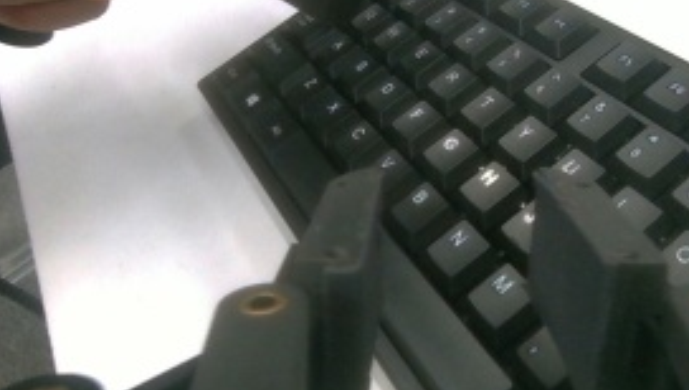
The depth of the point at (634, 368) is 7.1 centimeters.
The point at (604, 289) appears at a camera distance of 7.0 centimeters.
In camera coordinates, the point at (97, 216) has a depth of 24.3 centimeters.
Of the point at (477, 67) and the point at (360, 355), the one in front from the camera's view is the point at (360, 355).
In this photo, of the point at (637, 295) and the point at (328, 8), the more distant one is the point at (328, 8).
